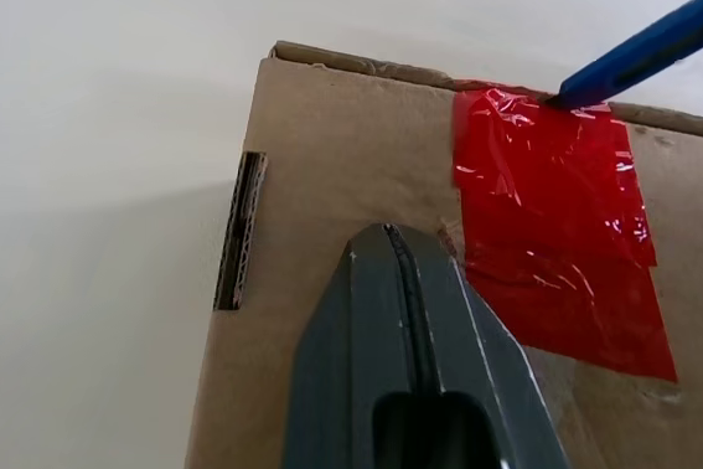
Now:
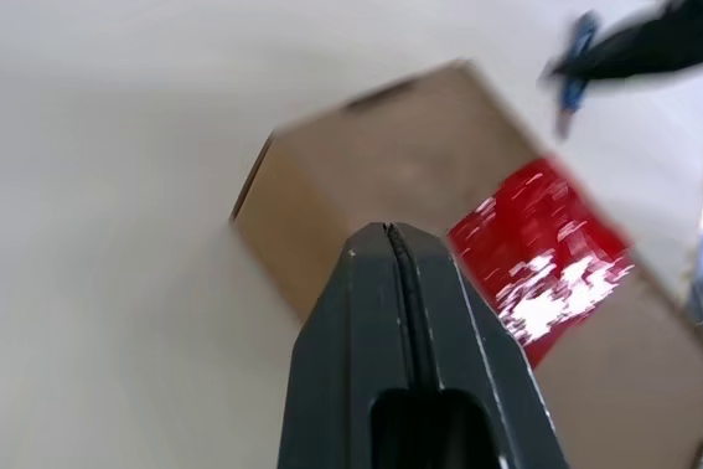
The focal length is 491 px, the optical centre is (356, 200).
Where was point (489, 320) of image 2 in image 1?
on the gripper
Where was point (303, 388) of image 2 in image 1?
on the gripper
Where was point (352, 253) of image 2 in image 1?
on the gripper
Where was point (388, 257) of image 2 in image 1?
on the gripper
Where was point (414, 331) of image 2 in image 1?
on the gripper
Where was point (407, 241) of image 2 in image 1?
on the gripper
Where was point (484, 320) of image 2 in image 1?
on the gripper
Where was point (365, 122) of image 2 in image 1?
moved
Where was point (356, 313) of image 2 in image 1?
on the gripper
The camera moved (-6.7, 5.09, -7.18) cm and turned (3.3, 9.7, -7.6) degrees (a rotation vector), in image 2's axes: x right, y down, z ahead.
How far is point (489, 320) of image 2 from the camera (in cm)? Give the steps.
Match in image 1: it moves with the camera, so can't triangulate
Depth ≈ 6.5 cm
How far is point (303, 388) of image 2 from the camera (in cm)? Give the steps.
Match in image 1: it moves with the camera, so can't triangulate
Depth ≈ 5.8 cm
